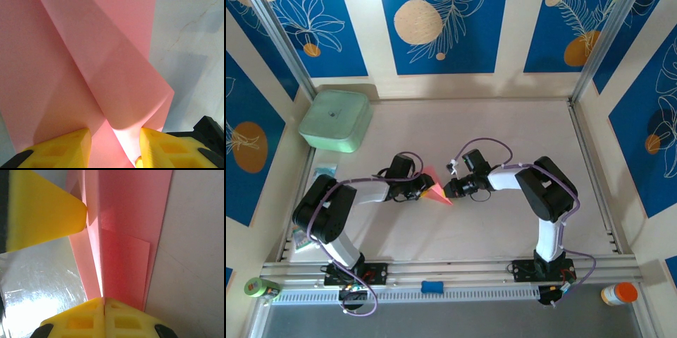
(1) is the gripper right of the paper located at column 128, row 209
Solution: no
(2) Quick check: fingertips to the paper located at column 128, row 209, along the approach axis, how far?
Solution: 0.029 m
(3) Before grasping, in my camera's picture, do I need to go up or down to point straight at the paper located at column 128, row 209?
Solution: up
